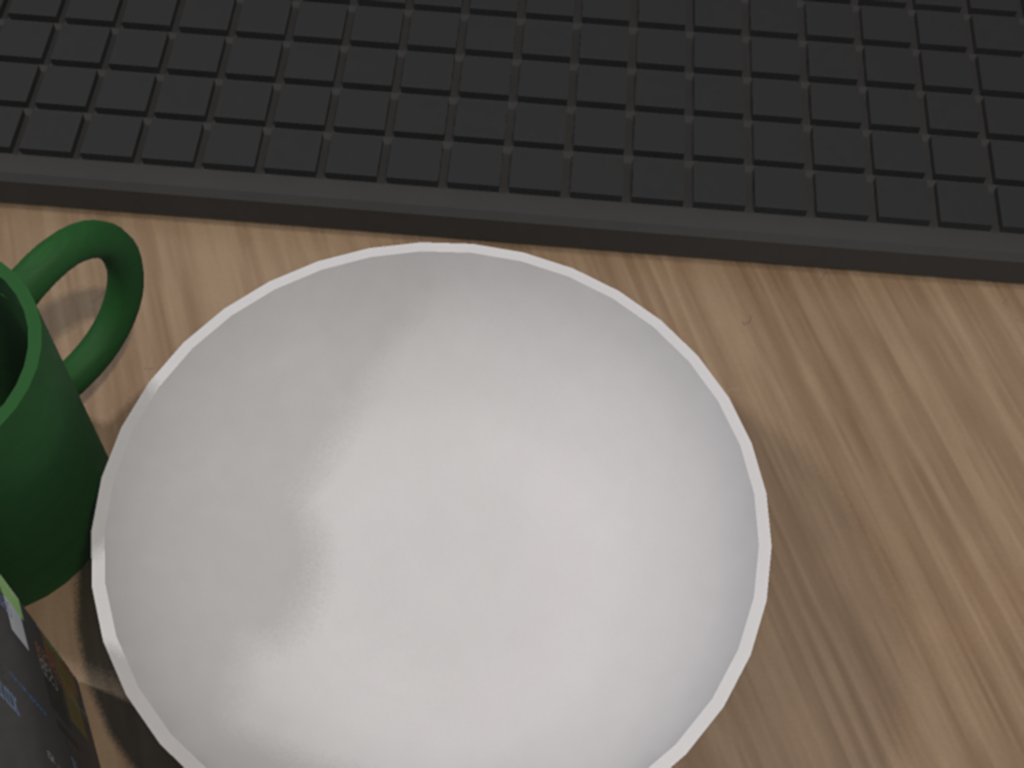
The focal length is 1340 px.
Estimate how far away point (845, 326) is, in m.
0.411
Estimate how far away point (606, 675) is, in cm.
34.1
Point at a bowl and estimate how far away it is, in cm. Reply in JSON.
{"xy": [431, 525], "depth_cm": 36.7}
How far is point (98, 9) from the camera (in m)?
0.447
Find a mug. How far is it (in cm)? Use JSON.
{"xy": [50, 408], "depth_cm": 31.6}
